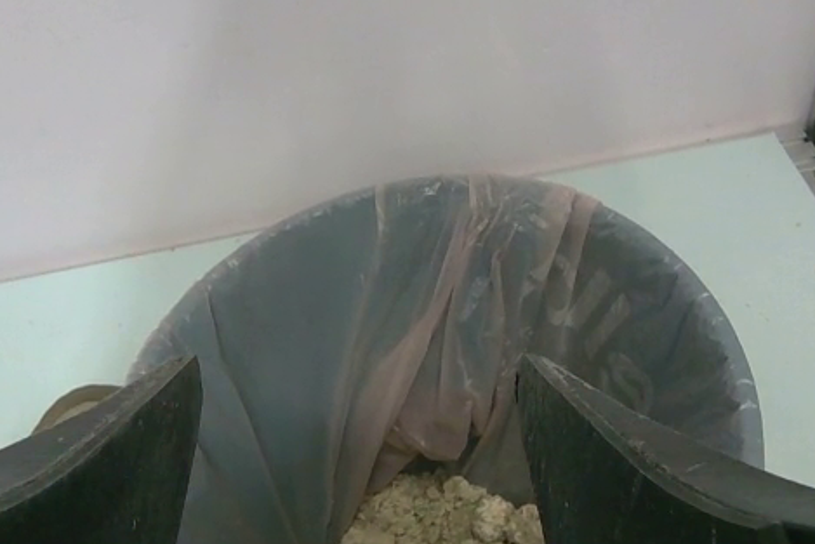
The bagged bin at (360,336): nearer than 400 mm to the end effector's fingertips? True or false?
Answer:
True.
